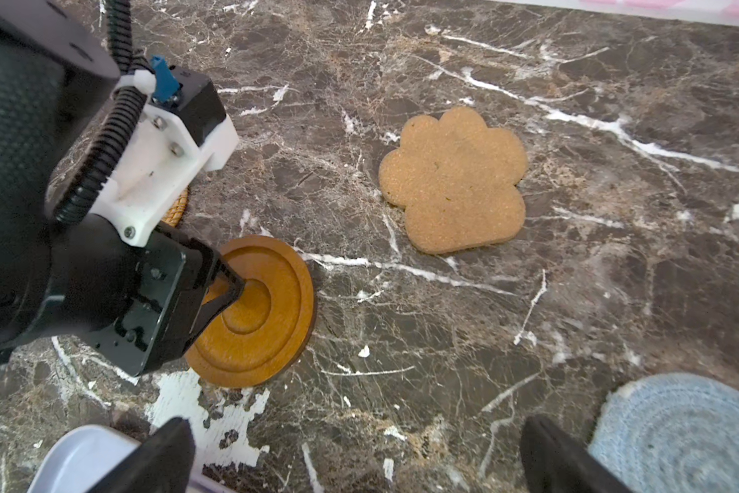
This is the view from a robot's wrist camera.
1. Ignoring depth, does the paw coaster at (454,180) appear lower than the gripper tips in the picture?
No.
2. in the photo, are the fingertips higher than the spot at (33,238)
No.
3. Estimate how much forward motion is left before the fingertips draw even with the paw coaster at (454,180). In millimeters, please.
Depth-wise, along the approach, the paw coaster at (454,180) lies in front of the fingers by 201 millimeters.
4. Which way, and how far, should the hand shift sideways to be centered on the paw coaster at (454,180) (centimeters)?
The left-right offset of the paw coaster at (454,180) with respect to the end effector is 8.4 centimeters right.
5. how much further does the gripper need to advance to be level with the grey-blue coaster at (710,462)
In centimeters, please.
The gripper's remaining advance to be level with the grey-blue coaster at (710,462) is 5.2 centimeters.
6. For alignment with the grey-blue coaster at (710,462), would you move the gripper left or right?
The grey-blue coaster at (710,462) lies to the gripper's right.
